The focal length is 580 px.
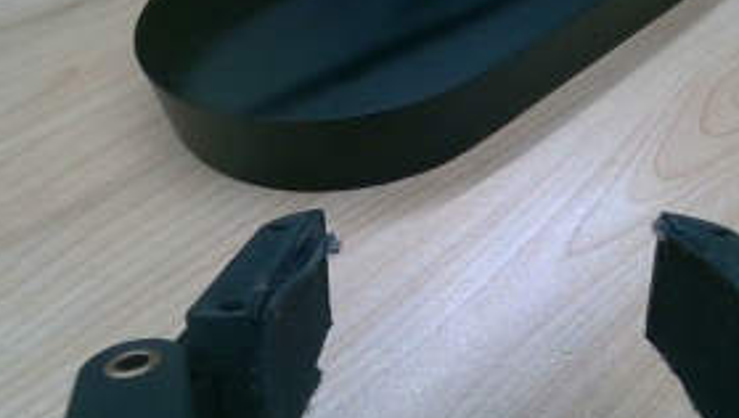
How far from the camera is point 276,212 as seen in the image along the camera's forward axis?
0.196 m

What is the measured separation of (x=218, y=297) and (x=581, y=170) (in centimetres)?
14.7

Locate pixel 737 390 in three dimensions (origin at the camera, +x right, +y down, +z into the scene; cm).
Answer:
(4.9, 2.4, 7.0)

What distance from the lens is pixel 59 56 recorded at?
0.285m

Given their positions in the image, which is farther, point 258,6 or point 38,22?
point 38,22

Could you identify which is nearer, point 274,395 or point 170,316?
point 274,395

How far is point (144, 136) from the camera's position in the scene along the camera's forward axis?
0.234 m

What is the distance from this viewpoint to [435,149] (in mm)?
193

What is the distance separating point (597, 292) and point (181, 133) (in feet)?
0.498

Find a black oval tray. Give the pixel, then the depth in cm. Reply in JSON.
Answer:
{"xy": [271, 146], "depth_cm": 18.7}

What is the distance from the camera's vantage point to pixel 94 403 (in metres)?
0.063

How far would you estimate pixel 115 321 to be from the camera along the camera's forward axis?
0.577 feet

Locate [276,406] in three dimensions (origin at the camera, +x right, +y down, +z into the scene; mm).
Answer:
(-12, 26, 76)

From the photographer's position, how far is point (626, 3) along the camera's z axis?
220mm

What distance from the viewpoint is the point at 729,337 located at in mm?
72

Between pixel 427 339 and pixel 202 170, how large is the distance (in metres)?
0.108

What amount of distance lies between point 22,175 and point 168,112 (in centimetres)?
6.5

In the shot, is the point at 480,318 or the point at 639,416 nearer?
the point at 639,416
